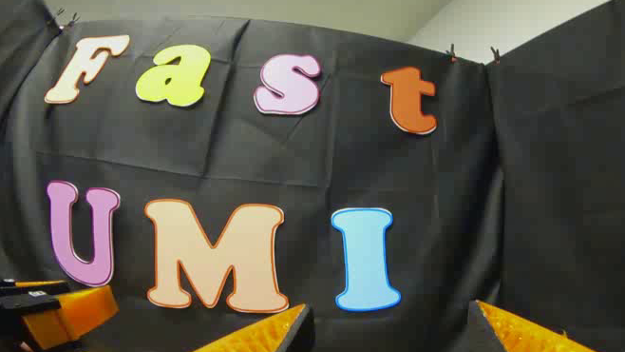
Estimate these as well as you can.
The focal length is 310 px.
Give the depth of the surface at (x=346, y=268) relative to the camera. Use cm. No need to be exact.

The distance between the lens and the surface at (x=346, y=268) is 72cm.

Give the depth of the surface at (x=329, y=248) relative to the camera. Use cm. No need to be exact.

The distance between the lens and the surface at (x=329, y=248) is 74cm.

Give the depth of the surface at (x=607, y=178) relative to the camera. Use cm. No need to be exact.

The distance between the lens and the surface at (x=607, y=178) is 48cm.

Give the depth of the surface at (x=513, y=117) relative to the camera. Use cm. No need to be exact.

The distance between the lens and the surface at (x=513, y=117) is 87cm.

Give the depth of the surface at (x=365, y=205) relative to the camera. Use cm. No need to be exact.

The distance between the lens and the surface at (x=365, y=205) is 80cm.

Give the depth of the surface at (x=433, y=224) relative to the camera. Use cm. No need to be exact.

The distance between the lens and the surface at (x=433, y=224) is 79cm.

